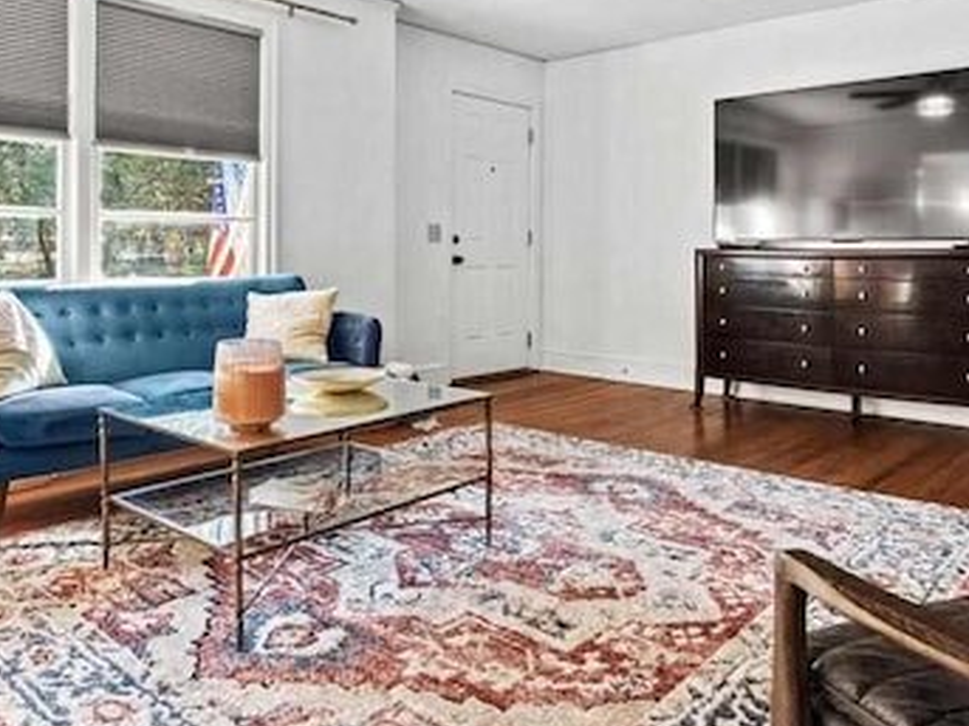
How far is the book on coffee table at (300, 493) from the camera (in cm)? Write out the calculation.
Edges: (248, 501), (340, 489)
True span ≈ 29.9 cm
Span in the image = √((340 - 248)² + (501 - 489)²) = 93 px
Focal length ≈ 830 px
Distance = focal length · true span / span in the image = 830 · 29.9 / 93 = 266.8 cm
